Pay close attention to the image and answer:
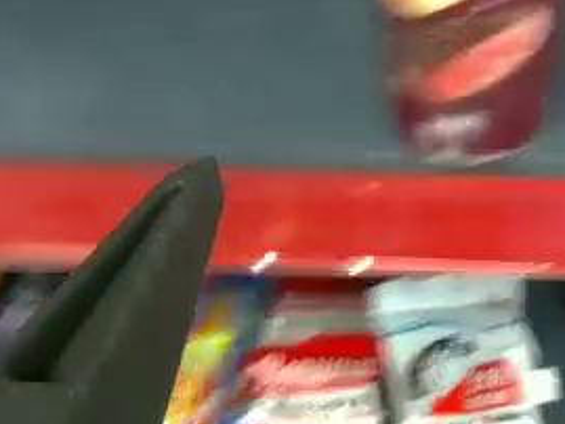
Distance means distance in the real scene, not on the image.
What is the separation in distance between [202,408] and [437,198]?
0.435 meters

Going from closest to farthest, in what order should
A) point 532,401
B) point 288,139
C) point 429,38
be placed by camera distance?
1. point 429,38
2. point 288,139
3. point 532,401

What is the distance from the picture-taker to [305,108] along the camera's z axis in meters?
0.302

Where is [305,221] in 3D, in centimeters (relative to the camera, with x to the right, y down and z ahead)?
(1.0, 0.4, 27.2)

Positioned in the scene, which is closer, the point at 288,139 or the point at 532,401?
the point at 288,139

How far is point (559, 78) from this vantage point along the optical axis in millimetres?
288

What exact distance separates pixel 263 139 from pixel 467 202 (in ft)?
0.290

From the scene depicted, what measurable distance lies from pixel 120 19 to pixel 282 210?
0.538 feet

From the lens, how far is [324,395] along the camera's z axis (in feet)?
2.002

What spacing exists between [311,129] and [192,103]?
58 millimetres

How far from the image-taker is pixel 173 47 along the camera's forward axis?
352mm

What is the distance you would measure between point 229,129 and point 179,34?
0.284 feet

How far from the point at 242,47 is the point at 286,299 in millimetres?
410

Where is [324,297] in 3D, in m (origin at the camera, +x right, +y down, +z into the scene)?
(0.044, 0.086, 0.702)

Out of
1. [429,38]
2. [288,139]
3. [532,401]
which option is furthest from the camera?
[532,401]

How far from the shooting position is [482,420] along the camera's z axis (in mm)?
576

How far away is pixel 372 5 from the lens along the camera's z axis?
357mm

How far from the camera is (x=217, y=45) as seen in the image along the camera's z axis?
13.73 inches

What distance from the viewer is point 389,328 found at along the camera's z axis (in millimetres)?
631

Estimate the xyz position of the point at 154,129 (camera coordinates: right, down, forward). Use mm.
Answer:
(-52, -35, 306)

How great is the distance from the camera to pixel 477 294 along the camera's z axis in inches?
24.79

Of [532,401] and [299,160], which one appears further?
[532,401]
